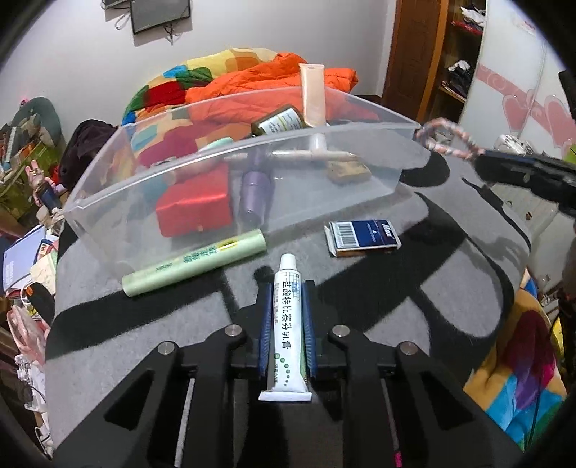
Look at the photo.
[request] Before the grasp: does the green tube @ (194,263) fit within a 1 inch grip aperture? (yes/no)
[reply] Yes.
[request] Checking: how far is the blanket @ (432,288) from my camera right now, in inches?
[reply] About 4.9 inches.
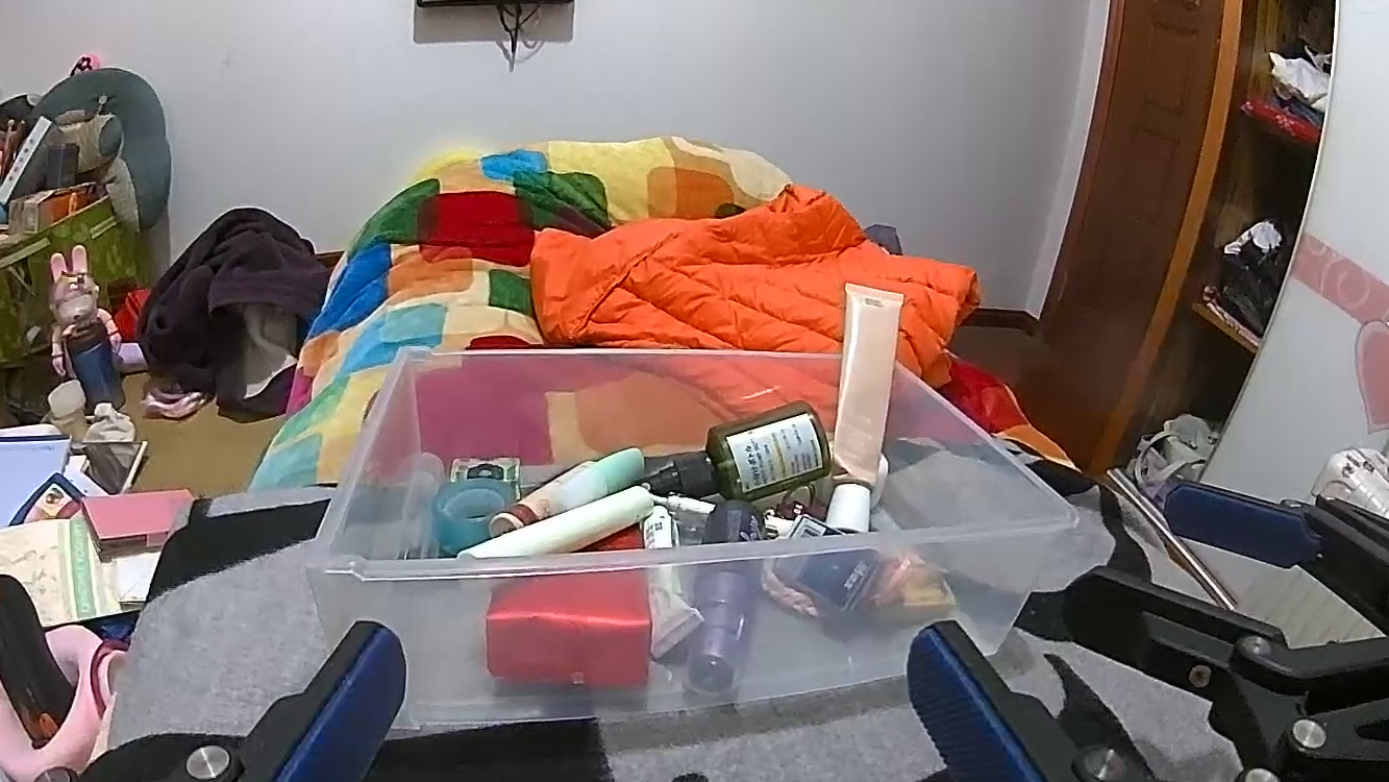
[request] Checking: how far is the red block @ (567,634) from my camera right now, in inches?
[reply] About 6.9 inches.
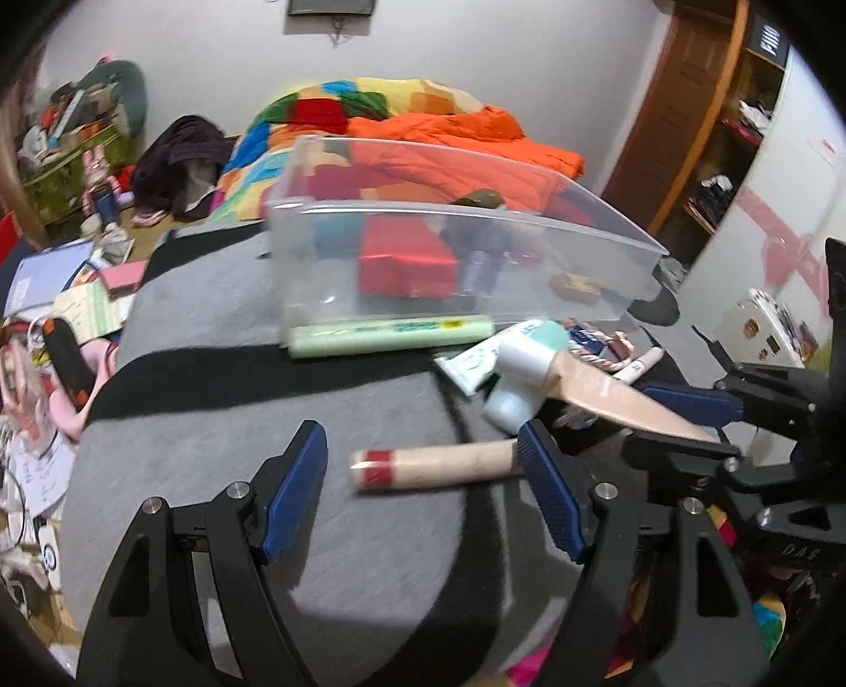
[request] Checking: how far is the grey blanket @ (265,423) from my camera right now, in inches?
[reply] About 4.9 inches.
